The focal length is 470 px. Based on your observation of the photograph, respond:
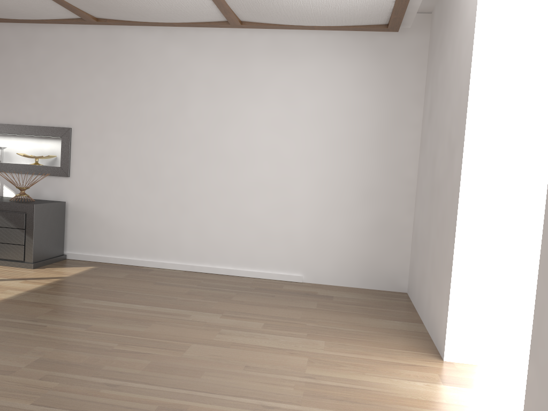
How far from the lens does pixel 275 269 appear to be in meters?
4.68

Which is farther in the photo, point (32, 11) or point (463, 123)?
point (32, 11)

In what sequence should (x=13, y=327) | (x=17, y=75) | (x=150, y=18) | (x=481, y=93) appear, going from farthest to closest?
(x=17, y=75) → (x=150, y=18) → (x=13, y=327) → (x=481, y=93)

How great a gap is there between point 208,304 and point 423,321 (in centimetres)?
164

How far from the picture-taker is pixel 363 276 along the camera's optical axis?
179 inches

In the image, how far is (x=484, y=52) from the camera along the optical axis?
2696 mm

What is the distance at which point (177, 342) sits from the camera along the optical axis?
2.83 metres

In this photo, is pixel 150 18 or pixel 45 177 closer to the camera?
pixel 150 18

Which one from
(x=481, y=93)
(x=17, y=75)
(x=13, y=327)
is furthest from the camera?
(x=17, y=75)

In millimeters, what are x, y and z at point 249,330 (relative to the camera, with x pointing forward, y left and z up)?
(3125, 160, -826)

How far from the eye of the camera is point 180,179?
15.7 feet

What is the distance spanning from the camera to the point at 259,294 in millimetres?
4072

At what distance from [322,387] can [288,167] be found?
102 inches

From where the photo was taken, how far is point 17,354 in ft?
8.22

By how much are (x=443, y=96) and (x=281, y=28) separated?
1.67 m

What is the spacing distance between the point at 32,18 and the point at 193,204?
235 cm

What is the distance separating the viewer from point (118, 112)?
483 centimetres

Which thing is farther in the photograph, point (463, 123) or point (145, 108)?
point (145, 108)

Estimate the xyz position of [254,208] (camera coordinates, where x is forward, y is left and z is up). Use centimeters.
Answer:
(468, 19, -3)

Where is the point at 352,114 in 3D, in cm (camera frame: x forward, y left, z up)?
(449, -74, 86)

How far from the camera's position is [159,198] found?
482cm

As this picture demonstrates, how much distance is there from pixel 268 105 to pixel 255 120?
201mm

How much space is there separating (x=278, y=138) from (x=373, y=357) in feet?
8.00
